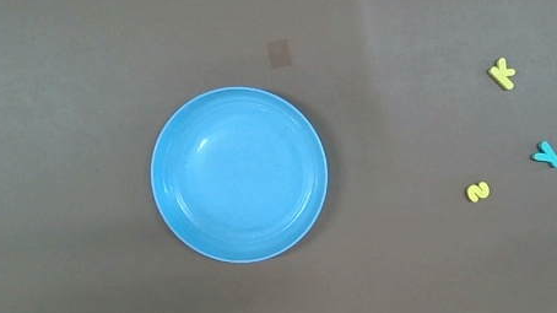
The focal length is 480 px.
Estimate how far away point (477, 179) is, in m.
0.556
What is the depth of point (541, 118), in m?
0.551
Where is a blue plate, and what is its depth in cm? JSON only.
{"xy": [238, 156], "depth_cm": 54.9}
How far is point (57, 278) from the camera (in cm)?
56.4
